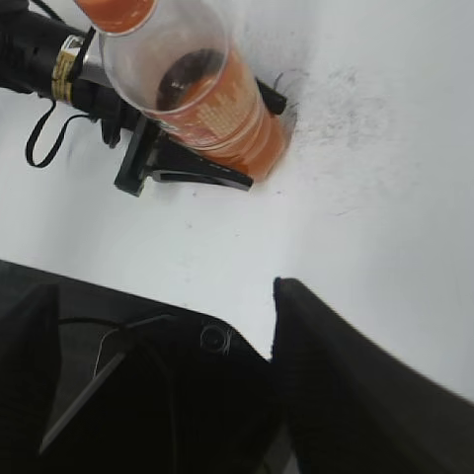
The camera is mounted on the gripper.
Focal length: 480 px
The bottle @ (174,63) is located 123 mm from the end effector's fingertips.
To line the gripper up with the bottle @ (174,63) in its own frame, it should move 6 mm right and 48 mm up.
